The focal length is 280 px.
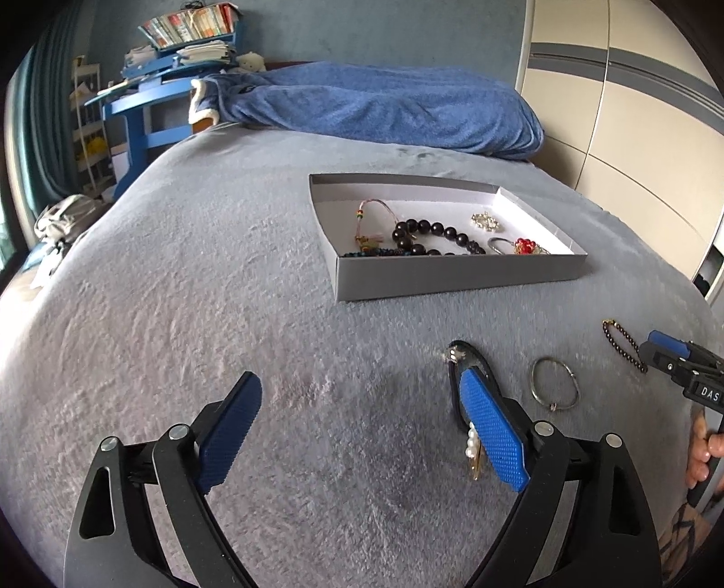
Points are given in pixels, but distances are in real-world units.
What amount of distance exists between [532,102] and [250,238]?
217.7cm

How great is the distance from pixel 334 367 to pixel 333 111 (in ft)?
3.175

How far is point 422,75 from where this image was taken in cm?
94.2

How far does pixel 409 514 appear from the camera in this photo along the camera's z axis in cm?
9.4

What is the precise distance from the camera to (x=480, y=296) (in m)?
0.217

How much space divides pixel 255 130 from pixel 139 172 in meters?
1.144

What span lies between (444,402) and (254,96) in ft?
3.513

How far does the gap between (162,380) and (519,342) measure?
0.239 metres

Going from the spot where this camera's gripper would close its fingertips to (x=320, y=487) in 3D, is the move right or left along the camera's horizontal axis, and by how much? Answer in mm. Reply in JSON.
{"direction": "left", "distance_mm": 18}

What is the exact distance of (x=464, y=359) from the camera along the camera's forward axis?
164mm

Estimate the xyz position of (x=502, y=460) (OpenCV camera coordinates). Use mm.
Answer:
(43, 49, 66)

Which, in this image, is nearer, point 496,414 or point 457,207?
point 496,414

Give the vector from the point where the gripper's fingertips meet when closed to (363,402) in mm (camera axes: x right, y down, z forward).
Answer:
(1, 19, 9)

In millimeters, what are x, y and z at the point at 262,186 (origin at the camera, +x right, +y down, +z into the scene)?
(-145, -163, 363)

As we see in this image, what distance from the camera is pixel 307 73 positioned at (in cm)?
90.6

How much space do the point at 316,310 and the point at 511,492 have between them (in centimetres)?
16.4

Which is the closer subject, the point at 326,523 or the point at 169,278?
the point at 326,523

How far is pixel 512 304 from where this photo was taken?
0.706 feet

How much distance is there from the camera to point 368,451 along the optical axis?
11.8cm

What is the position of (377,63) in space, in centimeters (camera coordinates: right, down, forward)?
(9.2, -145.7, 126.4)

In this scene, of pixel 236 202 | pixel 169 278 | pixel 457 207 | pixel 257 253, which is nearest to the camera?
pixel 169 278

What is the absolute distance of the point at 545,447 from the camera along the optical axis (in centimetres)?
5.7

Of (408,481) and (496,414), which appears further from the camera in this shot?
(408,481)

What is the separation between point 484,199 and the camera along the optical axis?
381 millimetres

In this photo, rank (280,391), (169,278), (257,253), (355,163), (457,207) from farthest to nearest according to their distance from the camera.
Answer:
(355,163)
(457,207)
(257,253)
(169,278)
(280,391)

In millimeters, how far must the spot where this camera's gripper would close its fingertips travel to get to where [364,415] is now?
25

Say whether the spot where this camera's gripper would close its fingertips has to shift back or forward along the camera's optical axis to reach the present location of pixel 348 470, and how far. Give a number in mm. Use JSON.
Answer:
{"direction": "back", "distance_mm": 21}
